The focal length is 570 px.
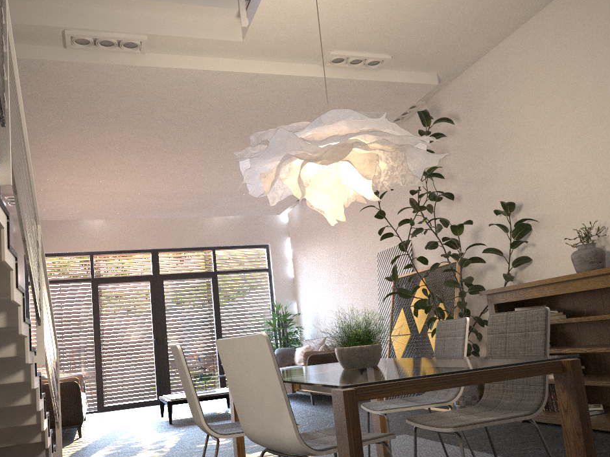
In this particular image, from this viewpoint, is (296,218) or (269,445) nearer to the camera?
(269,445)

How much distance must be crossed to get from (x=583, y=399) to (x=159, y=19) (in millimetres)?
4344

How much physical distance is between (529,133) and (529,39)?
2.79 feet

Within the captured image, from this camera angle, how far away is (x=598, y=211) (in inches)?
183

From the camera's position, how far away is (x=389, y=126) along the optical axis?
2828 mm

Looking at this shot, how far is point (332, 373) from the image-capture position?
2570mm

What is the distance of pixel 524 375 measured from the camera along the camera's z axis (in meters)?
2.16

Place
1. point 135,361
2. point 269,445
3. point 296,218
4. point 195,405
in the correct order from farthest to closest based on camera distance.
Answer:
point 296,218, point 135,361, point 195,405, point 269,445

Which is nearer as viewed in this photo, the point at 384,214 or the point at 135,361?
the point at 384,214

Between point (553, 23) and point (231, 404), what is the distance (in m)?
4.17

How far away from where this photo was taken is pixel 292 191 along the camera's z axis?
2.89 m

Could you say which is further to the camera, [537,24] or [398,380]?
[537,24]

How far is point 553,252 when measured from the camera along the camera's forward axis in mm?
5090

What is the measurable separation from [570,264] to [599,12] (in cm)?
202

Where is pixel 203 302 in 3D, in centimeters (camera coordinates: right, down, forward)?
(-197, 145, 1111)

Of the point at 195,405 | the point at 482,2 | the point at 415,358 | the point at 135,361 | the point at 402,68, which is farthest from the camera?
the point at 135,361

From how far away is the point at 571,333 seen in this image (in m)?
4.86

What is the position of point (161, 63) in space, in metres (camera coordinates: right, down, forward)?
(-1.29, -1.48, 5.20)

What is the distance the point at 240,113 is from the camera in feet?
20.9

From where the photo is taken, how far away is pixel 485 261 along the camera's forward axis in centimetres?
596

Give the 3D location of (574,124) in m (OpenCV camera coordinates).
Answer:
(2.24, -0.86, 4.86)

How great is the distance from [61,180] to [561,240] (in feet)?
21.0

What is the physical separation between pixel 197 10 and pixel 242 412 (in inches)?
148
